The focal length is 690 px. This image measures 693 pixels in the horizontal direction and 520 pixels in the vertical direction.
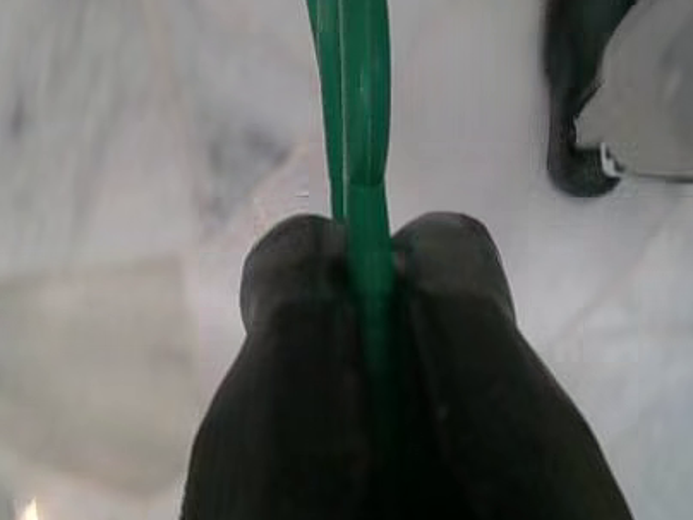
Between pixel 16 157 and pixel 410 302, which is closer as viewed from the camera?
pixel 410 302

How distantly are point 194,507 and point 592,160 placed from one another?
1.734 feet

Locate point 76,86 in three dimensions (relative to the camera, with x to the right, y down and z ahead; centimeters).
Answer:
(-23.6, -15.1, 59.0)

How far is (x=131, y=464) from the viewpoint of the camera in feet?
2.235

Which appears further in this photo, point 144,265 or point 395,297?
point 144,265

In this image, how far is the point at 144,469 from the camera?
68.1 cm

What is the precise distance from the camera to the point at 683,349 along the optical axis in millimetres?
601

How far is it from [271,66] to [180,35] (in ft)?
0.268

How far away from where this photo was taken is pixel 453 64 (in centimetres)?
55.7

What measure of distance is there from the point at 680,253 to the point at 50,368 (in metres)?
0.577

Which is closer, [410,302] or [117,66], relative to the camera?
[410,302]

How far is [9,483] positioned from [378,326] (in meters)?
0.763

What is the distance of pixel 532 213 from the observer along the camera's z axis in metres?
0.583

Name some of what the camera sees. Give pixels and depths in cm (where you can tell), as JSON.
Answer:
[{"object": "green hanger", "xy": [352, 71]}, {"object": "marble floor", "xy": [19, 157], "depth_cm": 61.3}]

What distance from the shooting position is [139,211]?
614 millimetres

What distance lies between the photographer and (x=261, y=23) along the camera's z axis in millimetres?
560

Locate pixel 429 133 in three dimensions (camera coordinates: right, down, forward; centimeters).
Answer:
(6.8, -10.4, 57.1)

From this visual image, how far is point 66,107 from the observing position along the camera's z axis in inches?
23.46
